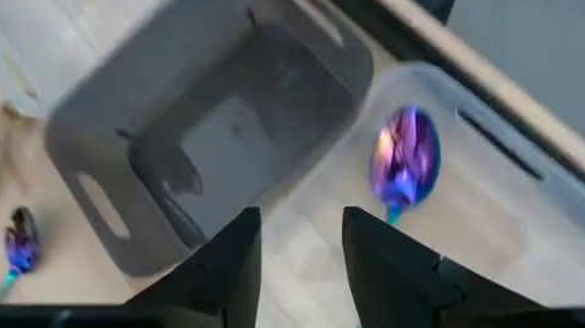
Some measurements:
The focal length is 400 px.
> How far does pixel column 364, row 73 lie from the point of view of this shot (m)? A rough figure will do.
Approximately 0.23 m.
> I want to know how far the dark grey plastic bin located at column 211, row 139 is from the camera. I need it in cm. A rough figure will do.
Approximately 32 cm.
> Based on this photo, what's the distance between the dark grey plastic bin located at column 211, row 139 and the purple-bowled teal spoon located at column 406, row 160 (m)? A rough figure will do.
Approximately 0.15 m.
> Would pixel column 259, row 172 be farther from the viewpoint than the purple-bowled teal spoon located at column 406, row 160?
Yes.
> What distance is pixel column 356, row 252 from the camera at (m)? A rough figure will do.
Approximately 0.10 m.
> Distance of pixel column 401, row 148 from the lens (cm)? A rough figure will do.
Approximately 26 cm.
